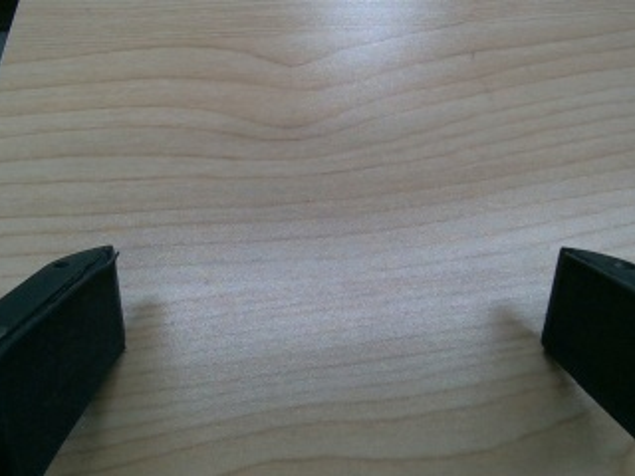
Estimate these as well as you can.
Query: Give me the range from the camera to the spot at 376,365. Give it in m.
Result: 0.096
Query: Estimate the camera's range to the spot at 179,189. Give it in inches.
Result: 4.5
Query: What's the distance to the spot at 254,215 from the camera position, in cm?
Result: 11.1
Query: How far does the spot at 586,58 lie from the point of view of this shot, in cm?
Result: 14.1
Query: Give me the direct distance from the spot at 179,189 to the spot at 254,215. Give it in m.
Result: 0.022
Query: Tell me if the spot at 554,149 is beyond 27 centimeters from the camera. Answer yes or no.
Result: No.
